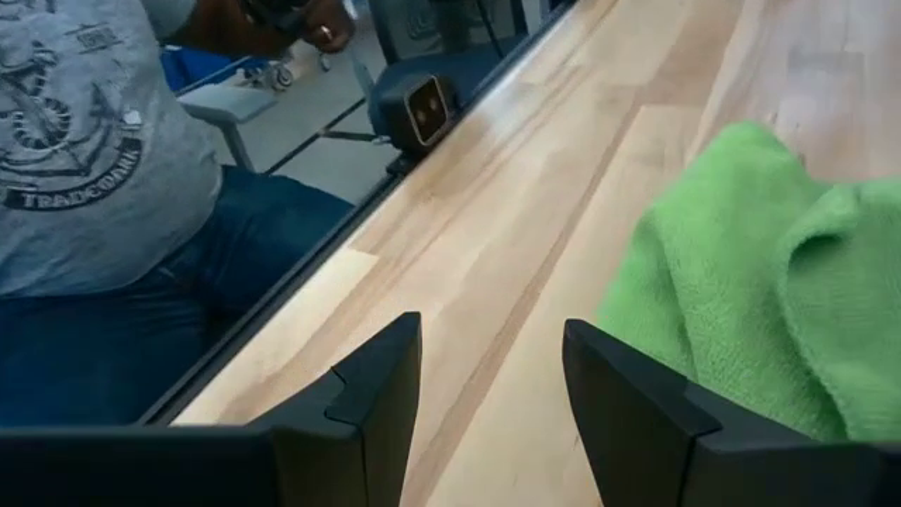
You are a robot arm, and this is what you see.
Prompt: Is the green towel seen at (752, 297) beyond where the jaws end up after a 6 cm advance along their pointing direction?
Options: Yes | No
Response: No

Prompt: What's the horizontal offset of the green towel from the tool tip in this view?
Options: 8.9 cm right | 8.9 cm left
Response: 8.9 cm right

